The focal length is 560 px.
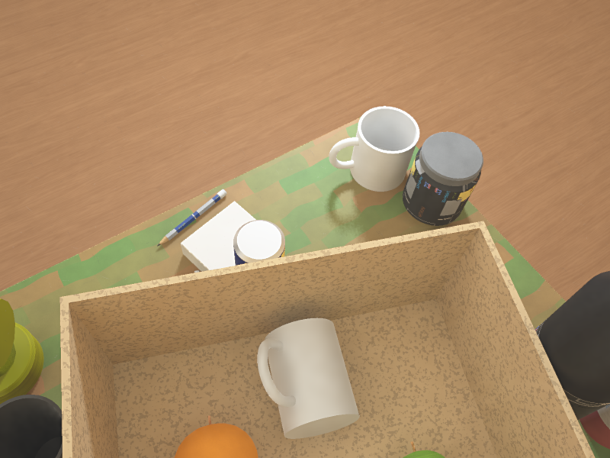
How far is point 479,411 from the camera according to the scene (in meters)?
0.623

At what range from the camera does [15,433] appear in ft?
1.735

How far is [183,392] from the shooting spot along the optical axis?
61.4 centimetres

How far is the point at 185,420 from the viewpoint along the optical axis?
598 millimetres

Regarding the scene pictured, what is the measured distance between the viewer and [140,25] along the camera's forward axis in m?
1.883

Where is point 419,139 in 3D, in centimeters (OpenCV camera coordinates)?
(34.6, -27.0, 169.6)

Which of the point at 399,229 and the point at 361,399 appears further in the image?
the point at 399,229

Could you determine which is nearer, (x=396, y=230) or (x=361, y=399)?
(x=361, y=399)

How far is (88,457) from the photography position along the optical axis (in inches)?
18.17

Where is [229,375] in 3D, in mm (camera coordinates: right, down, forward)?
(-84, 163, 627)

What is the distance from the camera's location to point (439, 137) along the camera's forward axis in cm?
69.8

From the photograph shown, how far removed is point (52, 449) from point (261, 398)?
218 millimetres

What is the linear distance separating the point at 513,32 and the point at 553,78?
239mm

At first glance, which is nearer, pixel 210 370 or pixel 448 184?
pixel 210 370

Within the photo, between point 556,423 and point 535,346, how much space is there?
0.214 ft

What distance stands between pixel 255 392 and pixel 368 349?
13.9 centimetres

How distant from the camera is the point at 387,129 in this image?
0.779m
